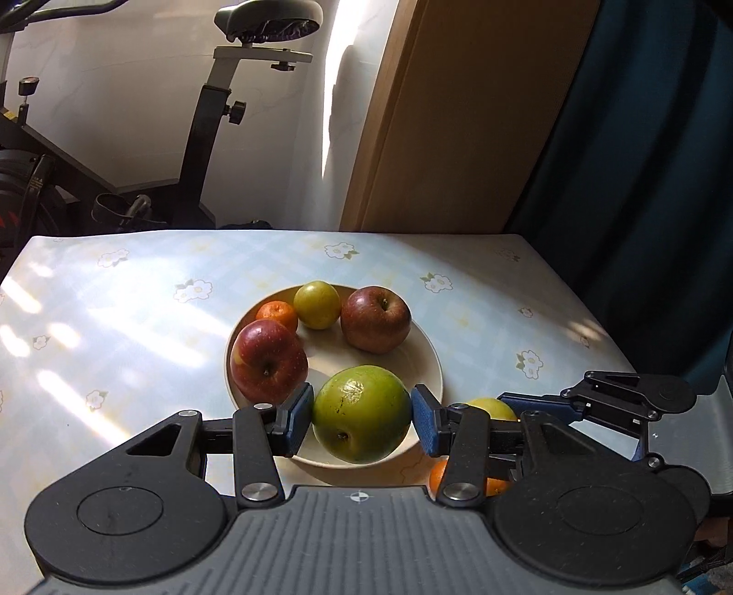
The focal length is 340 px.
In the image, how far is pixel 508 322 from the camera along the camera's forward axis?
42.3 cm

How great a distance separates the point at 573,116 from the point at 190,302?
2.148ft

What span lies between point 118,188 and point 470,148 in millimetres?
760

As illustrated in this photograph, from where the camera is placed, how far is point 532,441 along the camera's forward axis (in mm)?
72

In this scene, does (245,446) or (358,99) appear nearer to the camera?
(245,446)

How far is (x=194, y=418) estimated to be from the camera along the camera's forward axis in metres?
0.087

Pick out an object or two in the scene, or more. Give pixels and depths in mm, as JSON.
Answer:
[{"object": "green fruit", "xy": [362, 414], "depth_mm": 124}]

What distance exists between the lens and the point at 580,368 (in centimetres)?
39.2

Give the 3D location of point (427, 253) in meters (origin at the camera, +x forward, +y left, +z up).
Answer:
(0.495, -0.098, 0.081)

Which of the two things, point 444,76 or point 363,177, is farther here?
point 363,177

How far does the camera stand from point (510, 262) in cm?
53.6

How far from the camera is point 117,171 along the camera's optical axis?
2.522 feet

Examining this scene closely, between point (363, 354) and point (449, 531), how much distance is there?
281 millimetres

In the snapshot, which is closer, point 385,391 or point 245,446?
point 245,446

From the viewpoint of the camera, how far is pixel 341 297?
0.356m

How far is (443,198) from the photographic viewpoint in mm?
527

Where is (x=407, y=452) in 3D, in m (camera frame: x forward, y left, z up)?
(0.272, -0.039, -0.123)

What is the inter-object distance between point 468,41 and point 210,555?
20.19 inches
